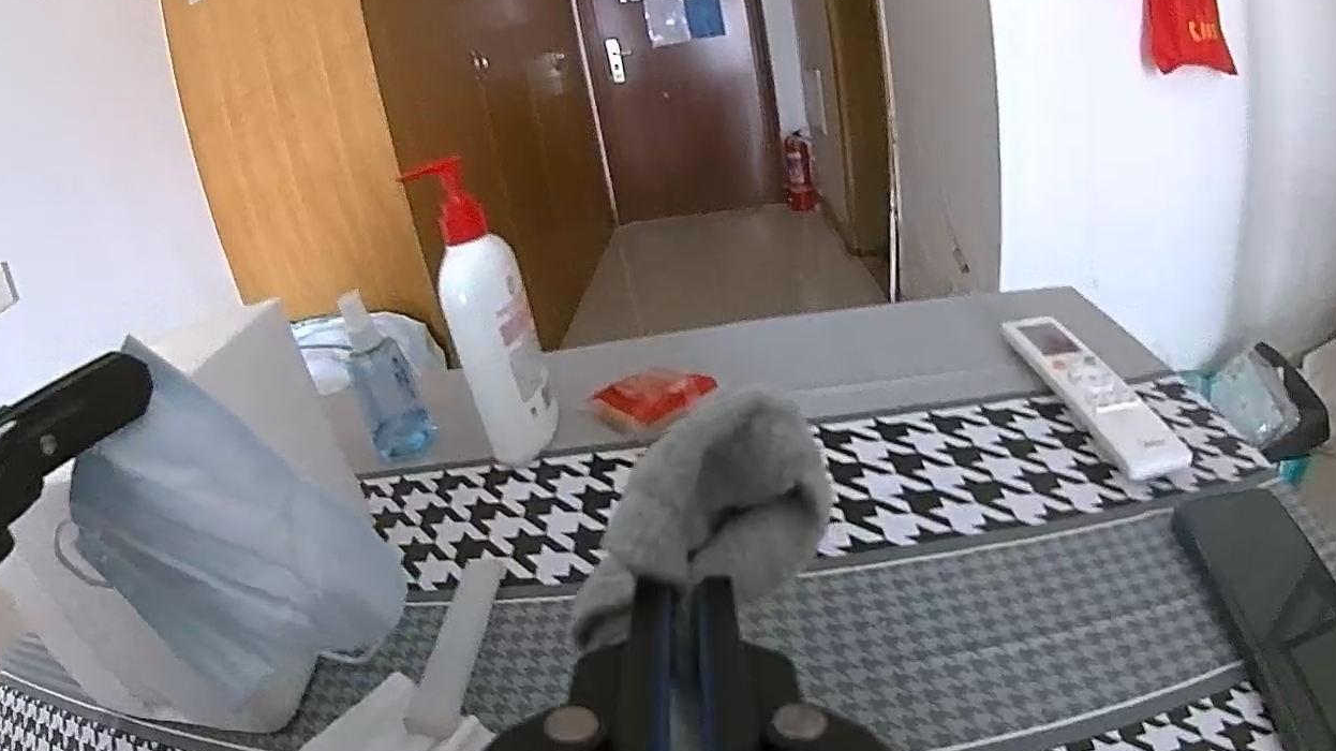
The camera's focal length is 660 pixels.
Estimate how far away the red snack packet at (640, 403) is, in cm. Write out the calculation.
Actual size: about 7.0 cm
Endpoints: (606, 421), (701, 374)
Size in pixels = sqrt((701 - 606)^2 + (421 - 374)^2) = 106 px
Distance from the camera = focal length * actual size / size in pixels = 660 * 7.0 / 106 = 43.6 cm
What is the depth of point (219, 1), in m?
1.018
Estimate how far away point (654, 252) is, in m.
3.230
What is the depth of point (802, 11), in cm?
278.1
